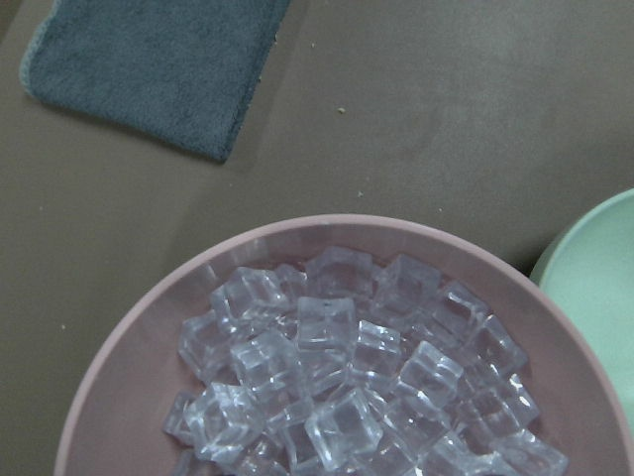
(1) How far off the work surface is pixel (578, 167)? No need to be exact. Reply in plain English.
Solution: It's 0mm up.
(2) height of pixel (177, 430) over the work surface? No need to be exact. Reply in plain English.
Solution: Its height is 57mm.
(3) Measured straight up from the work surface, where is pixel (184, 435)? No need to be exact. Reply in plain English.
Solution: Its height is 56mm.
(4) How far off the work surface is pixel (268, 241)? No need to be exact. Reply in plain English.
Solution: It's 81mm up.
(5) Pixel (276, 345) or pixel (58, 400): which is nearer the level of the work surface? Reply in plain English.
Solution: It's pixel (58, 400).
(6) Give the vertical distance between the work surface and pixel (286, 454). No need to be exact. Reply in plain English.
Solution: It's 55mm up.
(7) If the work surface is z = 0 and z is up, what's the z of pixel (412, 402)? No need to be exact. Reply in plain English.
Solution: It's 53mm up.
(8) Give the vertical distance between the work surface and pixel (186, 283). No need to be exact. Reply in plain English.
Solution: Its height is 84mm.
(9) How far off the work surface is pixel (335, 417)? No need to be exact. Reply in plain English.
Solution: It's 54mm up.
